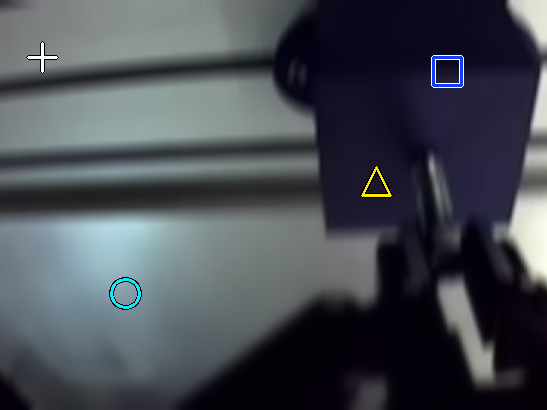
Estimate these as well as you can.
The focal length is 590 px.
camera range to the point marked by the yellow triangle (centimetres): 21
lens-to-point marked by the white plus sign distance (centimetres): 27
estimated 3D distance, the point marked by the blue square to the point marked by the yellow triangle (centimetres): 5
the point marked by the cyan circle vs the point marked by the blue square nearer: point marked by the blue square
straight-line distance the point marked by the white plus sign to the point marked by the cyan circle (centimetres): 17
